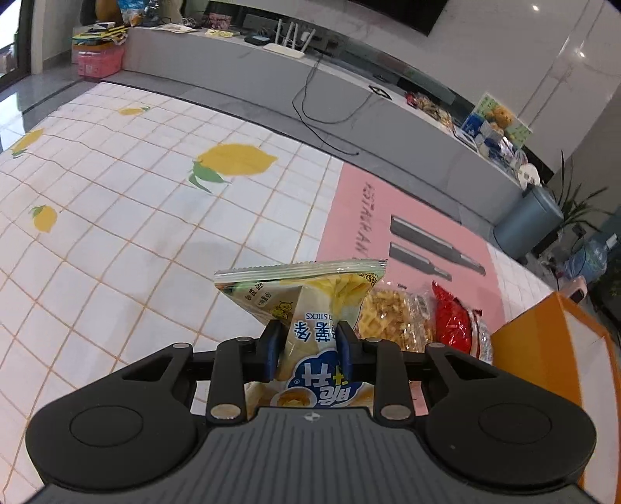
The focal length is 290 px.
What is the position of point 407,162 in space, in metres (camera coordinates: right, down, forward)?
(0.466, -0.481, 1.339)

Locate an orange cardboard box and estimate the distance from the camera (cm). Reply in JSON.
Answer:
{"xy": [543, 348], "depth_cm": 21.3}

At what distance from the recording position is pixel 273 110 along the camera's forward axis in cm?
130.4

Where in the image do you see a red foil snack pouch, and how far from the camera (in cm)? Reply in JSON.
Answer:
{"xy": [454, 321], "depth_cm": 26.2}

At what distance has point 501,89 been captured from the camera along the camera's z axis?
1.11 meters

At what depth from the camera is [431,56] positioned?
1.11m

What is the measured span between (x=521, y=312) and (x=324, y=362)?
417mm

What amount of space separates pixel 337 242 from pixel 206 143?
0.719 ft

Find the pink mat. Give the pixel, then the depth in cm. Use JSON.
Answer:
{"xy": [408, 201], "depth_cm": 42.4}

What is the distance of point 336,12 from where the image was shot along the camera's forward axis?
3.461 ft

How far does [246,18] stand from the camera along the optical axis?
1.15 meters

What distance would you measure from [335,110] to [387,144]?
0.29 metres

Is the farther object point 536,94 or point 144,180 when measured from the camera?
point 536,94

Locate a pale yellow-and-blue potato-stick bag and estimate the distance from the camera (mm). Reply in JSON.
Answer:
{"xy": [306, 306], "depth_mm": 128}

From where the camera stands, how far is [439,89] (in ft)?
4.12

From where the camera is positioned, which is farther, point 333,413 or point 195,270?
point 195,270

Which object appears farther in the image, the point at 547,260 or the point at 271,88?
the point at 547,260

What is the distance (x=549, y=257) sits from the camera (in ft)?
5.15

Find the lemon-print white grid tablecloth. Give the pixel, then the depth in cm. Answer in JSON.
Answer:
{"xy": [117, 201], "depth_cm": 24.8}

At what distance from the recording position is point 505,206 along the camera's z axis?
1.33 metres

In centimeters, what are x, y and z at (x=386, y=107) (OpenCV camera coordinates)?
(33.3, -68.7, 116.8)

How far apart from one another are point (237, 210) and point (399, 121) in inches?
46.42
